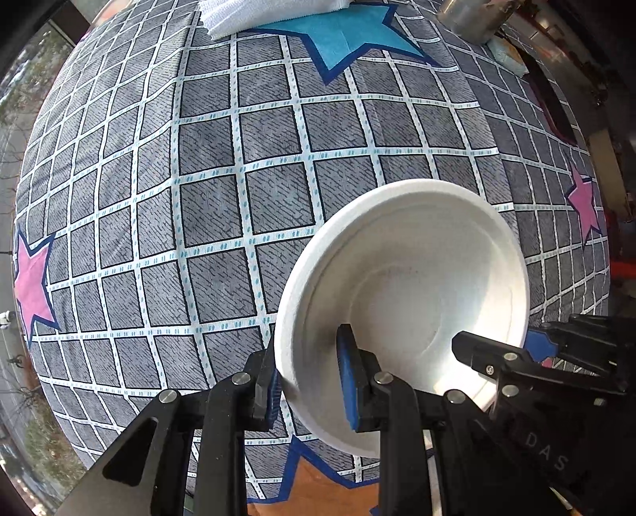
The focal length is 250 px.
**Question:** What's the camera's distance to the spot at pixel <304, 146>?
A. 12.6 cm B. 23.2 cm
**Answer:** B

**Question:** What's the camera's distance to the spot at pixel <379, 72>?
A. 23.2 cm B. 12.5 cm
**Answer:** A

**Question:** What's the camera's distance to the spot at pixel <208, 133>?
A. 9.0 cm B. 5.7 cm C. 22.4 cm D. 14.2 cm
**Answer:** C

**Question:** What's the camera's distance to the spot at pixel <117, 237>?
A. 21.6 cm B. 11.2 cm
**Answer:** A

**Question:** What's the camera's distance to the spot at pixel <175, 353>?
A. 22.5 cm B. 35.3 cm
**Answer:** A

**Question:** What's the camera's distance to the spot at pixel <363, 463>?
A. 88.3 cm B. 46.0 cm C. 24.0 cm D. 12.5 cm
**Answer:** C

